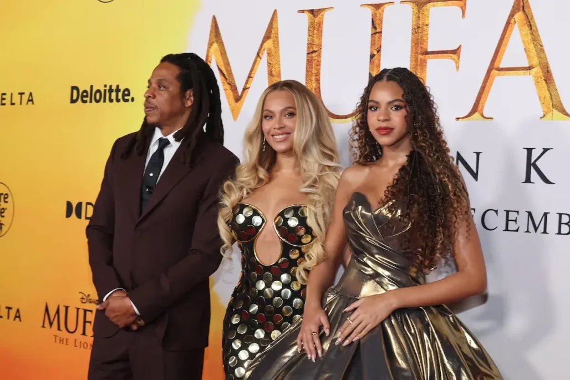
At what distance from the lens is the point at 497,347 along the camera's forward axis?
316cm

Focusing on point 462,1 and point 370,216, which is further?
point 462,1

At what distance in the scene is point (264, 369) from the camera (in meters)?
2.65

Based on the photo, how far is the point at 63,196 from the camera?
452 centimetres

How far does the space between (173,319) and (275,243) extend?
59cm

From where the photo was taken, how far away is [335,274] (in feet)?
9.86

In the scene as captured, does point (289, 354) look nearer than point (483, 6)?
Yes

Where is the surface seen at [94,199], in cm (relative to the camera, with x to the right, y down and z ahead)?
(-123, 6, 442)

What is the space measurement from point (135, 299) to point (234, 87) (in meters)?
1.41

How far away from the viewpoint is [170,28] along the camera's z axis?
4.14 meters

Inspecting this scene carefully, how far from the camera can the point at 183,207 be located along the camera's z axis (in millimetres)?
3205

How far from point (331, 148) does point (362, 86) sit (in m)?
0.42

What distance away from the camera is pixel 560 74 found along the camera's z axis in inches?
119

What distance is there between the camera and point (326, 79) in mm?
3592

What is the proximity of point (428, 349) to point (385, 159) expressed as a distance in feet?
2.70

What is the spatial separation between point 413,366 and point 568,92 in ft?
4.73

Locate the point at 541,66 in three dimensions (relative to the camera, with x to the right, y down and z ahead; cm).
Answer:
(116, -55, 307)

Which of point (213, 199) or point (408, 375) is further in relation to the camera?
point (213, 199)

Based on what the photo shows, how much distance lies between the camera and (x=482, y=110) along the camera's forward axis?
3197 millimetres

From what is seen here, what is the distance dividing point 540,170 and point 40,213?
3221 millimetres

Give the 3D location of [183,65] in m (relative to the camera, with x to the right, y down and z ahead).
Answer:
(-0.52, -0.64, 3.51)
